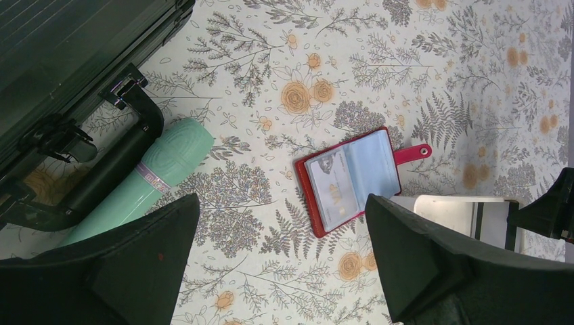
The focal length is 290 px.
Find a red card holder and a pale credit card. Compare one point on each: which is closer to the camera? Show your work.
Red card holder: pixel (411, 154), depth ≈ 42.7 cm
Pale credit card: pixel (327, 168), depth ≈ 36.7 cm
Comparison: 36.7 < 42.7
Closer to the camera: pale credit card
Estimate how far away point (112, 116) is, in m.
0.272
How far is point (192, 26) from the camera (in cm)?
30.2
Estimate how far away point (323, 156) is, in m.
0.367
